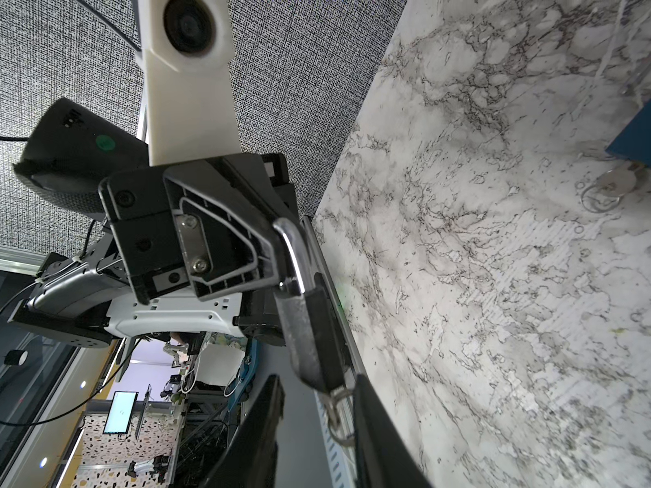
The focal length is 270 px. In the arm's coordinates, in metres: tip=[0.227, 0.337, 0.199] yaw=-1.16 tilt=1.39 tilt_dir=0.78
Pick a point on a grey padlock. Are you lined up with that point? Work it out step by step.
Grey padlock: pixel (307, 330)
Spot straight below the gripper: (594, 421)
Offset right in the image ~ 0.022 m (measured in the arm's xy plane; from this camera angle, the point appears left of the landing spot)
Offset up in the image ~ 0.009 m
Image right, in the arm's axes = (cos(yaw), sin(yaw)) = (cos(-1.16), sin(-1.16)) = (0.399, -0.917)
Image up, in the arm's axes = (-sin(yaw), cos(yaw)) = (0.917, 0.399)
Move = offset right * image right + offset up * image up = 0.022 * (0.399, -0.917) + 0.009 * (0.917, 0.399) = (0.017, -0.017) m
New position = tip + move = (0.227, 0.337) + (0.017, -0.017) = (0.244, 0.320) m
Length of the move = sqrt(0.017**2 + (-0.017)**2) = 0.024 m
Lined up (within 0.02 m)? 0.024 >= 0.02, so no
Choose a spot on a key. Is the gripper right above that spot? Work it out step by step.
Key: pixel (334, 395)
Spot straight below the gripper: (594, 421)
Offset right in the image ~ 0.015 m (measured in the arm's xy plane; from this camera angle, the point appears left of the landing spot)
Offset up in the image ~ -0.005 m (measured in the arm's xy plane; from this camera angle, the point appears above the landing spot)
Image right, in the arm's axes = (cos(yaw), sin(yaw)) = (cos(-1.16), sin(-1.16)) = (0.399, -0.917)
Image up, in the arm's axes = (-sin(yaw), cos(yaw)) = (0.917, 0.399)
Move = offset right * image right + offset up * image up = 0.015 * (0.399, -0.917) + (-0.005) * (0.917, 0.399) = (0.001, -0.016) m
New position = tip + move = (0.227, 0.337) + (0.001, -0.016) = (0.228, 0.321) m
Length of the move = sqrt(0.001**2 + (-0.016)**2) = 0.016 m
Lined up (within 0.02 m)? 0.016 < 0.02, so yes
